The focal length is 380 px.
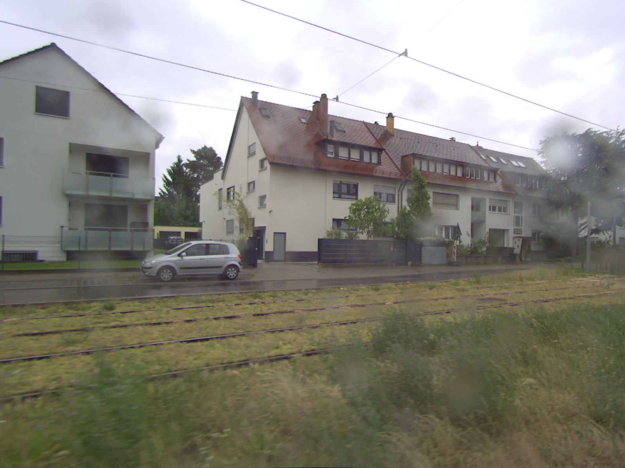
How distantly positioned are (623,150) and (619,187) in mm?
3487

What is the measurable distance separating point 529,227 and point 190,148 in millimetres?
53962

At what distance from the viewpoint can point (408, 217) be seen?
26908mm

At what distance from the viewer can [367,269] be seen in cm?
2033

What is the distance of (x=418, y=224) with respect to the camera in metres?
27.8

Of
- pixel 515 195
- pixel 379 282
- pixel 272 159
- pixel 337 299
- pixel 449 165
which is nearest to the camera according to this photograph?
pixel 337 299

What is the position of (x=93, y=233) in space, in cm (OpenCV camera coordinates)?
(-1169, -5, 2073)

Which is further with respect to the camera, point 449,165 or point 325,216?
point 449,165

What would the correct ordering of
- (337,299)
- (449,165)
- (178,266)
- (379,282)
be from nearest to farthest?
1. (337,299)
2. (379,282)
3. (178,266)
4. (449,165)

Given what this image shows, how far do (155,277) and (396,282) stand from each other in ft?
29.1

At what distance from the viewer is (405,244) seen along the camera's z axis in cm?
2555

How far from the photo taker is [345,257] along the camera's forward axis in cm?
2330

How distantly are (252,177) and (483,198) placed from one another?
22.4m

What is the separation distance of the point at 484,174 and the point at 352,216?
19.7 meters

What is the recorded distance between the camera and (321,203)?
2799cm

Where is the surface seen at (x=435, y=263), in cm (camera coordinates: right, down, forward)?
(814, 191, 2531)

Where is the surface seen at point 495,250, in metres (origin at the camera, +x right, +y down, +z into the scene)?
(15.32, 1.35, 31.93)

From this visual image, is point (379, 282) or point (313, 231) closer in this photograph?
point (379, 282)

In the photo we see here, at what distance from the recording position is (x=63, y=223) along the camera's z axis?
66.9 feet

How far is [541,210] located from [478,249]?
51.9ft

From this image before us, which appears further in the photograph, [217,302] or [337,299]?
[337,299]

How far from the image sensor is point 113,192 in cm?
2127

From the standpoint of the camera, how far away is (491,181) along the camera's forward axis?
37392 mm
